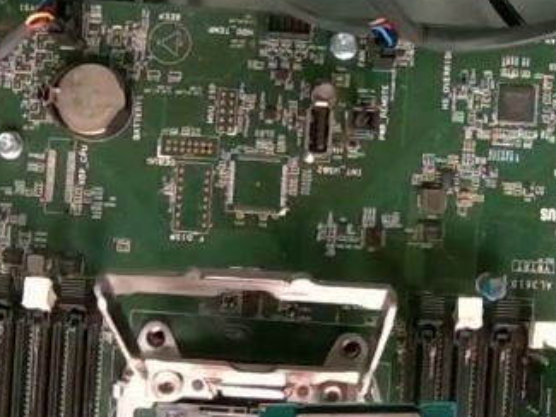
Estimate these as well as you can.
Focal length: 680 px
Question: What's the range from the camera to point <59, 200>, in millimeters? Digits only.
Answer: 198

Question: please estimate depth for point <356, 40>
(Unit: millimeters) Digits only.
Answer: 197

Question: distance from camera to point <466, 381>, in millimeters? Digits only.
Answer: 190

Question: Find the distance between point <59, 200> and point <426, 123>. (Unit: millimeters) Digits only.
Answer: 109

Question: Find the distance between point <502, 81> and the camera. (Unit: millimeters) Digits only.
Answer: 196

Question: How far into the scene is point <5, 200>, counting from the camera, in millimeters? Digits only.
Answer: 199

